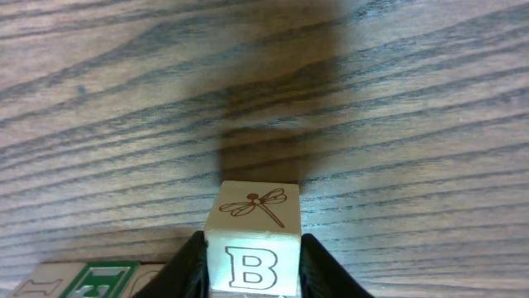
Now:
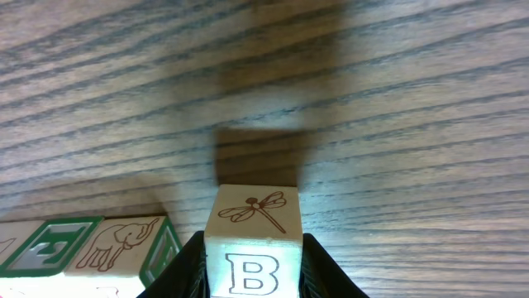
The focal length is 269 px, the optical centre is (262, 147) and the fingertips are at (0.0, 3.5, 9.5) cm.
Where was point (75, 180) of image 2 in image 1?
[120, 229]
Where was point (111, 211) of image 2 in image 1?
[147, 257]
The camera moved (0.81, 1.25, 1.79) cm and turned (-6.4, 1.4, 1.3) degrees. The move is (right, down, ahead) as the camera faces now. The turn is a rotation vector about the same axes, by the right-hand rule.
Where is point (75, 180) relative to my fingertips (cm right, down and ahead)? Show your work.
Same point in image 1: (120, 229)
Lens distortion: small
With the camera's turn undone = (120, 229) rotated by (6.4, -1.4, -1.3) degrees = (117, 201)
Disparity in x = 117 - 75 = 42 px
Pixels from centre = 117 - 262 = -145 px
Depth = (focal length · move right - pixels from centre · move ahead) / disparity = (269 · 0.81 - (-145) · 1.79) / 42 = (217.89 - (-259.55)) / 42 = 477.44 / 42 = 11.4 cm
Right of the camera = (x - centre x) · depth / focal length = (75 - 262) · 11.4 / 269 = -7.9 cm
Down from the camera = (y - centre y) · depth / focal length = (180 - 147) · 11.4 / 269 = 1.4 cm
Offset = (right, down, depth) - fingertips = (-7.9, 1.4, 11.4) - (0.0, 3.5, 9.5) = (-7.9, -2.1, 1.9) cm
Is that point where the fingertips would close? no
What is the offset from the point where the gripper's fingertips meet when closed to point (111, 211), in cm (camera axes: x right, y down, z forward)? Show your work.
Same point in image 1: (147, 257)
Lens distortion: small
With the camera's turn undone = (147, 257) rotated by (6.4, -1.4, -1.3) degrees = (146, 227)
Disparity in x = 146 - 111 = 35 px
Pixels from centre = 146 - 262 = -116 px
Depth = (focal length · move right - pixels from centre · move ahead) / disparity = (269 · 0.81 - (-116) · 1.79) / 35 = (217.89 - (-207.64)) / 35 = 425.53 / 35 = 12.2 cm
Right of the camera = (x - centre x) · depth / focal length = (111 - 262) · 12.2 / 269 = -6.8 cm
Down from the camera = (y - centre y) · depth / focal length = (211 - 147) · 12.2 / 269 = 2.9 cm
Offset = (right, down, depth) - fingertips = (-6.8, 2.9, 12.2) - (0.0, 3.5, 9.5) = (-6.8, -0.6, 2.7) cm
Is that point where the fingertips would close? no
